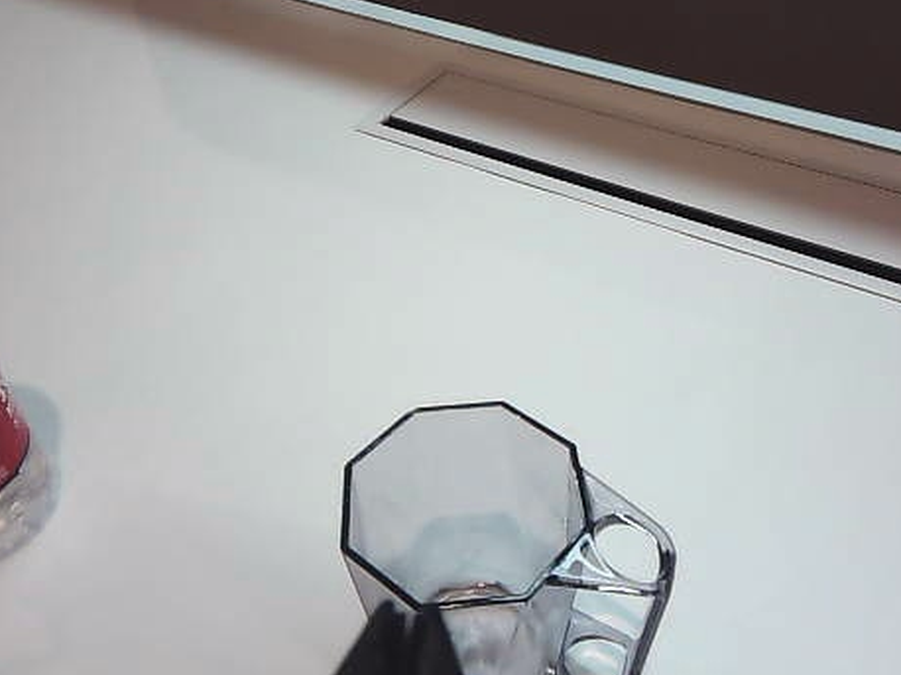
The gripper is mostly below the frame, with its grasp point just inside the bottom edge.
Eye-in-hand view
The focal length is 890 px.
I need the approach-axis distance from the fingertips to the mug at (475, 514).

187 mm

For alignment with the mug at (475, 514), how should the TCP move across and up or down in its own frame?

left: 4 mm, down: 171 mm

